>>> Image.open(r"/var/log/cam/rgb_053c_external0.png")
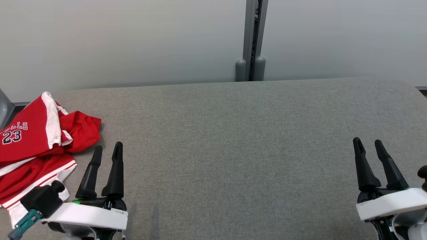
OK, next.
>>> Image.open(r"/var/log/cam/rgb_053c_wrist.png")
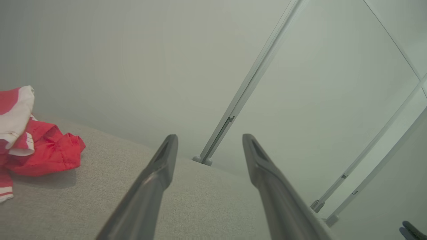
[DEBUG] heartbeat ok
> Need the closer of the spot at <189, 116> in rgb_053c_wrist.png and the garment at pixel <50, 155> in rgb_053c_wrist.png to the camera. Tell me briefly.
The garment at pixel <50, 155> in rgb_053c_wrist.png is closer.
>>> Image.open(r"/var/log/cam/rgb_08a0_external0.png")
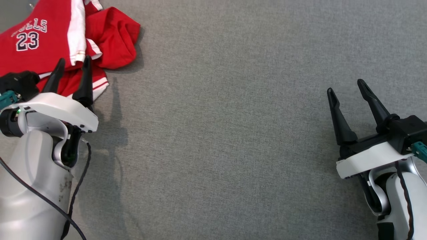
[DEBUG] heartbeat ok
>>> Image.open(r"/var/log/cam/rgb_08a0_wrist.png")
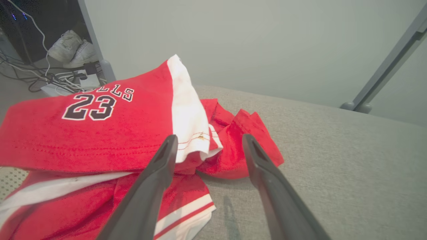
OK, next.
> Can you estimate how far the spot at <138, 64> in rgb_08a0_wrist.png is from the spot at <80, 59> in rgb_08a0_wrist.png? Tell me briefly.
72.5 cm or so.
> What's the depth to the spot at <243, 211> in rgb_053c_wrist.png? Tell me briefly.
39.9 cm from the camera.
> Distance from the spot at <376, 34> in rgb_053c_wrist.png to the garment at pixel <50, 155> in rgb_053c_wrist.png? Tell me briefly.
Approximately 129.9 cm.
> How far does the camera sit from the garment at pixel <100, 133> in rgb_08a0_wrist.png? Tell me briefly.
Close to 12.4 cm.
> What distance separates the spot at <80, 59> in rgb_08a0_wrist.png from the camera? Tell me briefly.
Somewhere near 103.1 cm.
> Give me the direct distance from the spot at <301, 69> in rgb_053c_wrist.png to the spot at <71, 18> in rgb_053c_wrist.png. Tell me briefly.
Just about 92.2 cm.
